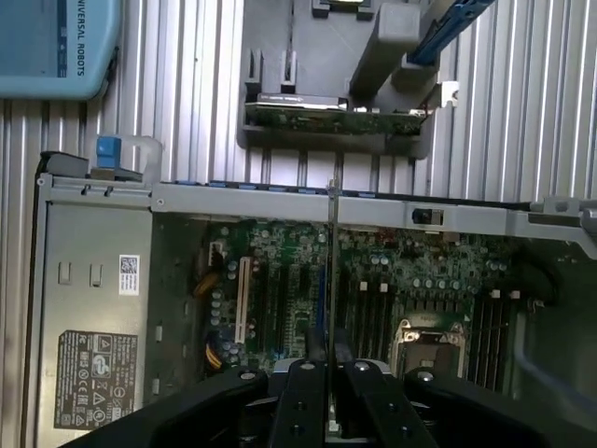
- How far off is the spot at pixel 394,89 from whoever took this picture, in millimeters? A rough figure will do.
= 389
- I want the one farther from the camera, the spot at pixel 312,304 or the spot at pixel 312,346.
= spot at pixel 312,304
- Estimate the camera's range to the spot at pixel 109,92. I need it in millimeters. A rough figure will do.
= 390
